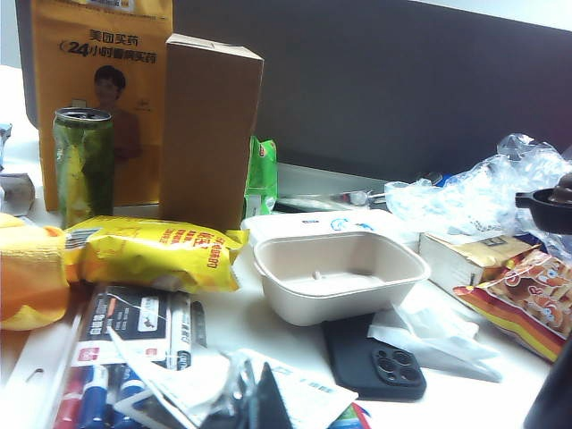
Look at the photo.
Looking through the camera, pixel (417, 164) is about 73.0 centimetres away.
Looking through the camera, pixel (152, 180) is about 58.8 centimetres away.
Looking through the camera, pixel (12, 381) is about 28.0 centimetres away.
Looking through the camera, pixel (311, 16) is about 63.9 centimetres away.
